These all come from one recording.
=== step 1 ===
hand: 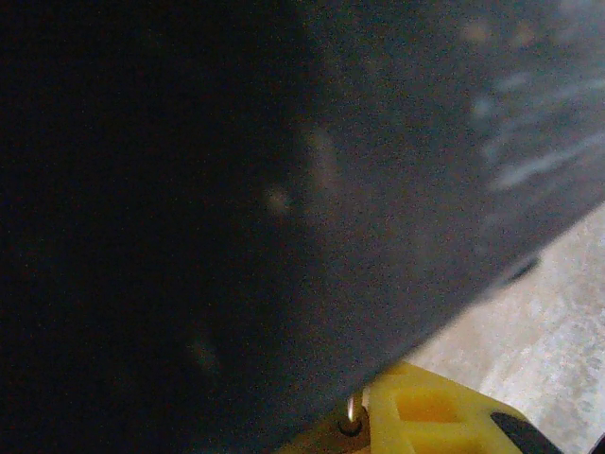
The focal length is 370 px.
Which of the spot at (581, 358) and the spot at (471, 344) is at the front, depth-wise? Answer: the spot at (471, 344)
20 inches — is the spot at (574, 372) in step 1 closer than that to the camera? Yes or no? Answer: yes
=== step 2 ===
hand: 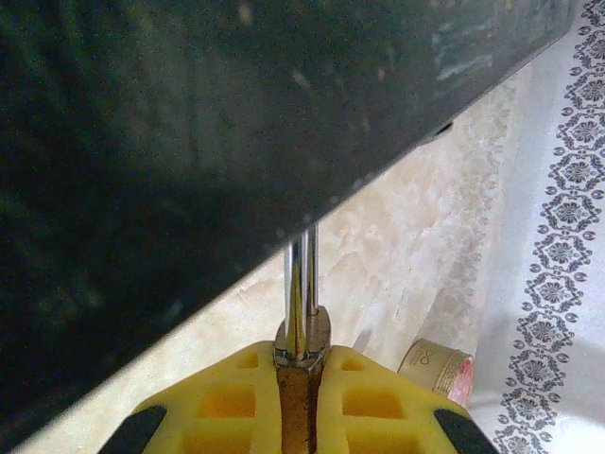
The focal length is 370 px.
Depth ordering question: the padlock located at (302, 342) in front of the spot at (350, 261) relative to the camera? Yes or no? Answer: yes
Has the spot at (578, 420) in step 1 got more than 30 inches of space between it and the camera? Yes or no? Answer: no
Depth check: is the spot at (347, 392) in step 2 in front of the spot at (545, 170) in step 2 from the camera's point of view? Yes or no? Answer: yes
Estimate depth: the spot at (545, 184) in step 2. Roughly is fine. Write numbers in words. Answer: twenty-two inches
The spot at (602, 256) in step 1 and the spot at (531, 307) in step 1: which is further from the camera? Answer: the spot at (602, 256) in step 1
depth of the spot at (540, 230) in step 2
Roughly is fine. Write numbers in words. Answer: twenty-two inches
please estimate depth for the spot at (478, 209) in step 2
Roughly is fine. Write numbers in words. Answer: sixteen inches
